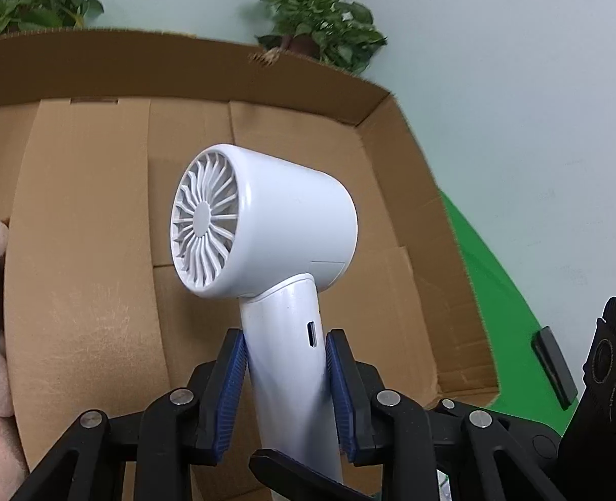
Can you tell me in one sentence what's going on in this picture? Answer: A black gripper with blue pads holds a white handheld fan in front of an open cardboard box, with a green surface and some leafy plants also in view.
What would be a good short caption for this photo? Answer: Gripper holding a white handheld fan
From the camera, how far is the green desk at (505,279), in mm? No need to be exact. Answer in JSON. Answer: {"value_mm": 571}
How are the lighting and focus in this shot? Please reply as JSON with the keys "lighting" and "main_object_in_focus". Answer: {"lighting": "soft and fairly even", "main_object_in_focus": true}
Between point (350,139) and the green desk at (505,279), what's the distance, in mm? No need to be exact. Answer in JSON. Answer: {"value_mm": 476}
